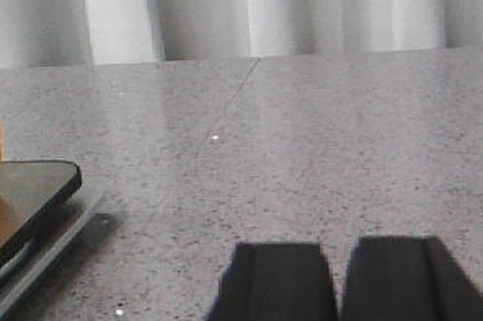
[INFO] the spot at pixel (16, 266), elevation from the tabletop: 0.9 inches.
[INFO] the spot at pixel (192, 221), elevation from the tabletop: 0.0 inches.
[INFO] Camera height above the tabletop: 7.3 inches.
